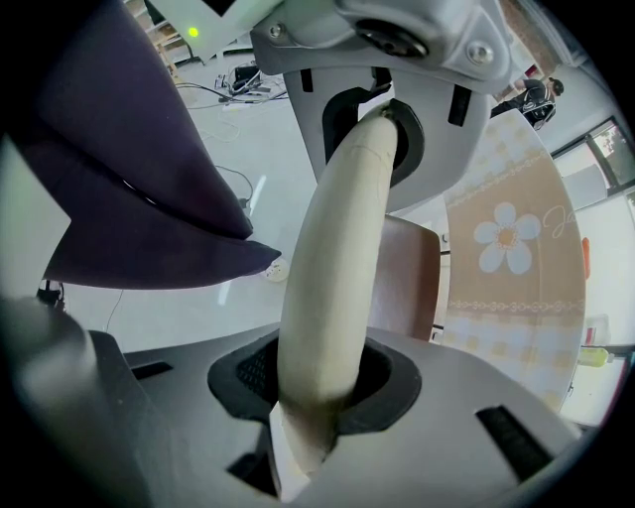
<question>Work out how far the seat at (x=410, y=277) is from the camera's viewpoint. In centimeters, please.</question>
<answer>37 centimeters</answer>
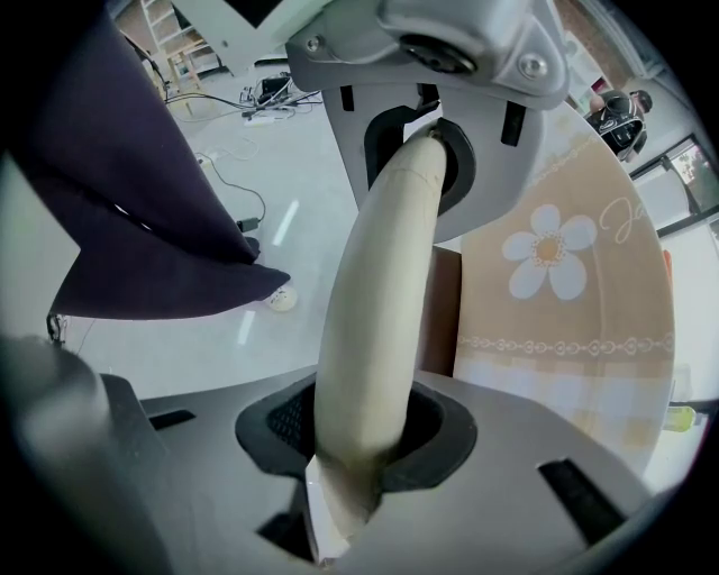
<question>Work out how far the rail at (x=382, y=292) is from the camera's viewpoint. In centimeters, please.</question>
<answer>6 centimeters</answer>
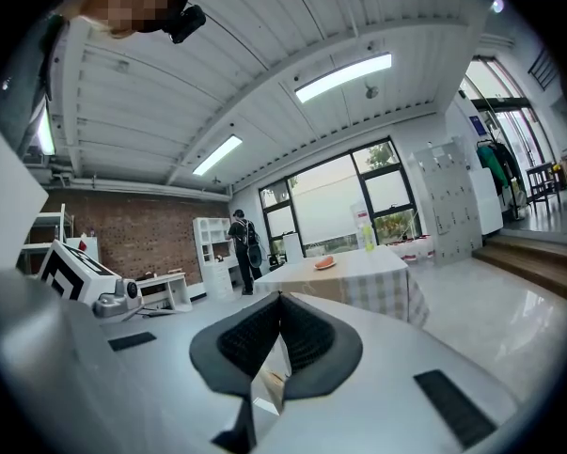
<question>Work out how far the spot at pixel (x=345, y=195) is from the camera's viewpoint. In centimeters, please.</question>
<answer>291 centimeters</answer>
